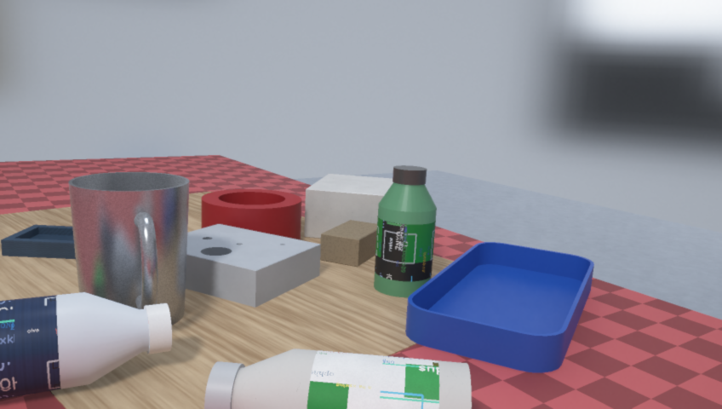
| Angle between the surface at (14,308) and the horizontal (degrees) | 16° |
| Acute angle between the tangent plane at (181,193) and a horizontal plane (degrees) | 88° |
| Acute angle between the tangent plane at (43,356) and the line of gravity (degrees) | 8° |
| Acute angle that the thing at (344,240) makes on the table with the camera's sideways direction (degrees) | 67° |
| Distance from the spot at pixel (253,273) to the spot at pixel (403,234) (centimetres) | 13 cm |
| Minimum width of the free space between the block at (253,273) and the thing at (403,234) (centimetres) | 5 cm |
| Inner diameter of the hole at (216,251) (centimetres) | 3 cm |
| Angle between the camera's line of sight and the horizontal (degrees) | 12° |
